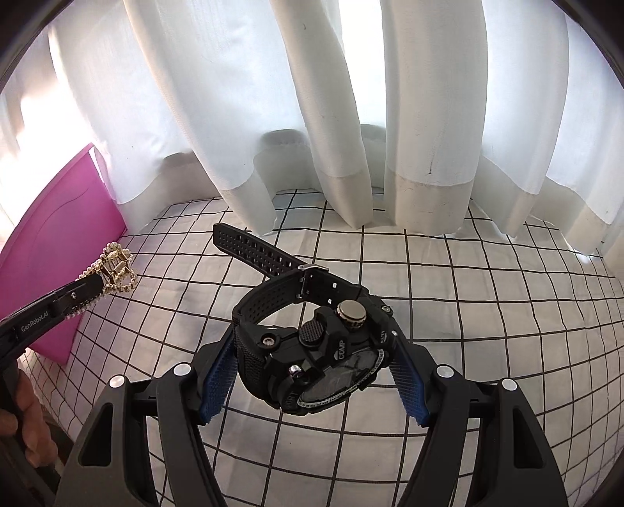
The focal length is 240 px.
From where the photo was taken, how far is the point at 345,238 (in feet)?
0.844

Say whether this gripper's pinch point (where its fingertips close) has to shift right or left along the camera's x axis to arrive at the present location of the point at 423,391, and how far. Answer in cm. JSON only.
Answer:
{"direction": "right", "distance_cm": 3.6}

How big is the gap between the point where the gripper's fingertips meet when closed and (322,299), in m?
0.018

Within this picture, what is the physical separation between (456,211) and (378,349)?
190 millimetres

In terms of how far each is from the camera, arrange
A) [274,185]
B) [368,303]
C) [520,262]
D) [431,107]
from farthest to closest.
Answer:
[274,185], [520,262], [431,107], [368,303]

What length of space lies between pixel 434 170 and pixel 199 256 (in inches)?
10.81

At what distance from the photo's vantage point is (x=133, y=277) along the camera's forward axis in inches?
6.51

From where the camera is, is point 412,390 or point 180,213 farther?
point 180,213

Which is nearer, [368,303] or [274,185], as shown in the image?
[368,303]

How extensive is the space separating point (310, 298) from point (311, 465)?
0.128m

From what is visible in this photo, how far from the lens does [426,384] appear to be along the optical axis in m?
0.070

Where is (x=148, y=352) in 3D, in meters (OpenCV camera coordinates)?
(-0.179, 0.094, 0.201)

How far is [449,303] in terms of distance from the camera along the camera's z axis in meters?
0.193

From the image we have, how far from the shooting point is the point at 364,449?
0.133 metres

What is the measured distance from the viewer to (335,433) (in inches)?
5.68

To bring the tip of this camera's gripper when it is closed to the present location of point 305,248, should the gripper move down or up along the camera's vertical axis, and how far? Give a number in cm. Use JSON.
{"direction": "up", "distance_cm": 5.5}

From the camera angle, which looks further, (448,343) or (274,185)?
(274,185)

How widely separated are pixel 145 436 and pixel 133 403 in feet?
0.044

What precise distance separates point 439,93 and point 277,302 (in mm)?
180

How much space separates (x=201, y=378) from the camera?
72 millimetres

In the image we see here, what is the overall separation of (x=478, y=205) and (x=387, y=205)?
0.141 meters

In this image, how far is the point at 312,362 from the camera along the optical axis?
0.080m

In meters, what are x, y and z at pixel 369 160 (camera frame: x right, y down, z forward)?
(0.070, -0.131, 0.274)

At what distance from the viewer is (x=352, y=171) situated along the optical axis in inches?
8.23

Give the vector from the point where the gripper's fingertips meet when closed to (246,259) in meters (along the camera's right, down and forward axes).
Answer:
(-0.045, -0.040, 0.022)

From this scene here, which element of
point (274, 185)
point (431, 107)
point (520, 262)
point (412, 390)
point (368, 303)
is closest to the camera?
point (412, 390)

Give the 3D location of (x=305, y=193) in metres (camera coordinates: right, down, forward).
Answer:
(-0.012, -0.099, 0.321)
